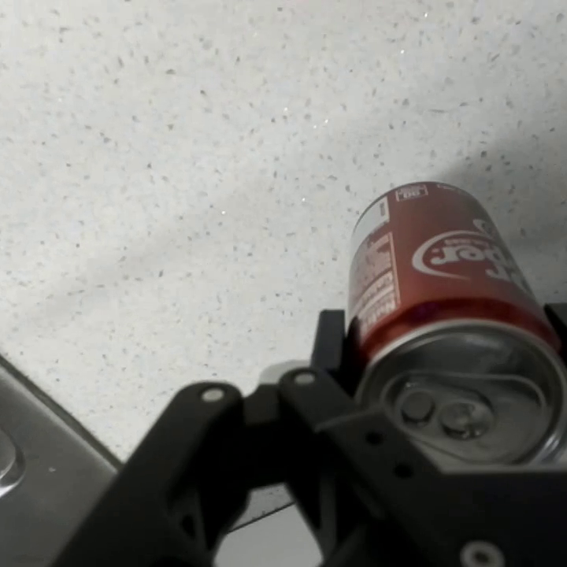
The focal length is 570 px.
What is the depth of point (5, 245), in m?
0.278
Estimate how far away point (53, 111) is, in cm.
24.7
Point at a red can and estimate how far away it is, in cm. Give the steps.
Location: (468, 383)
Opposite edges: (351, 336), (544, 314)
Size in pixels = sqrt((544 - 351)^2 + (336 - 314)^2) = 194 px
Actual size ≈ 4.8 cm
Distance from the camera = focal length * actual size / size in pixels = 570 * 4.8 / 194 = 14.1 cm
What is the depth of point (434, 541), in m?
0.071
